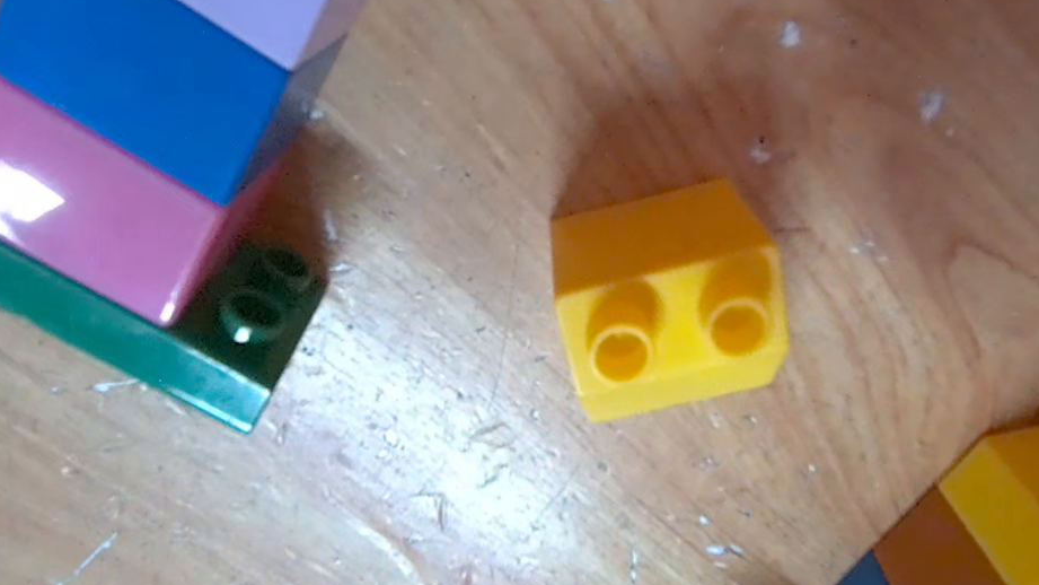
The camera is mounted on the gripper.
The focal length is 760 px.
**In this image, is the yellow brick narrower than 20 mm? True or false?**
false

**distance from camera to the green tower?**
It's 92 mm away.

